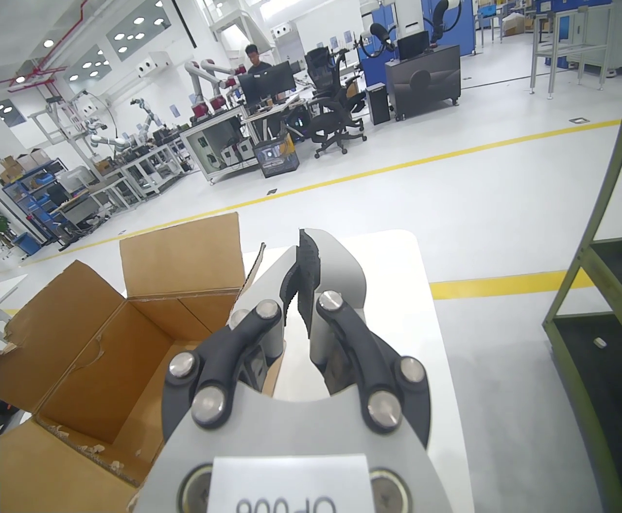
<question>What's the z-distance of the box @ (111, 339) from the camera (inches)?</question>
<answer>17.2 in.</answer>
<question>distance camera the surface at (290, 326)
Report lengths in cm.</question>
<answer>47.7 cm.</answer>
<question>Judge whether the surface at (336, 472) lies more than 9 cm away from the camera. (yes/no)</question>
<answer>No.</answer>
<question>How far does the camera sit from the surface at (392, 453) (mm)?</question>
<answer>50 mm.</answer>
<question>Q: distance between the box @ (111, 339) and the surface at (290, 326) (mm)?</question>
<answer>343 mm.</answer>
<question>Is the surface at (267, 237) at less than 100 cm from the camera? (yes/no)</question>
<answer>No.</answer>
